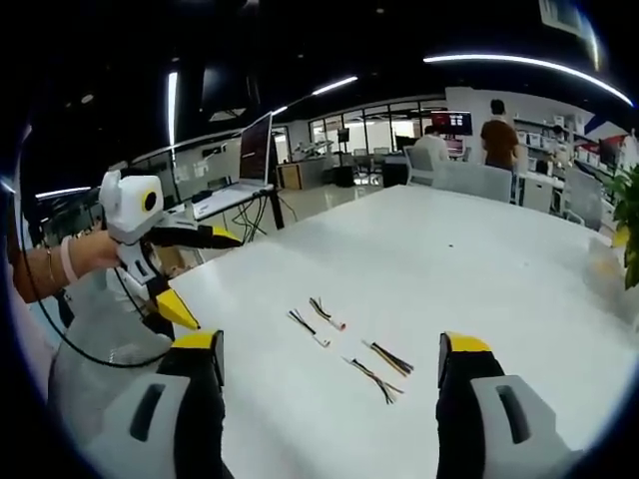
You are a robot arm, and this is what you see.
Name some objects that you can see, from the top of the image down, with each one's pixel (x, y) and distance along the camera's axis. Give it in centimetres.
wall-mounted monitor: [447, 122]; 213.2 cm
open laptop: [256, 138]; 66.5 cm
grey office chair: [494, 184]; 75.9 cm
short wire bundle: [315, 303]; 35.5 cm
short wire bundle: [403, 367]; 21.6 cm
short wire bundle: [389, 391]; 19.0 cm

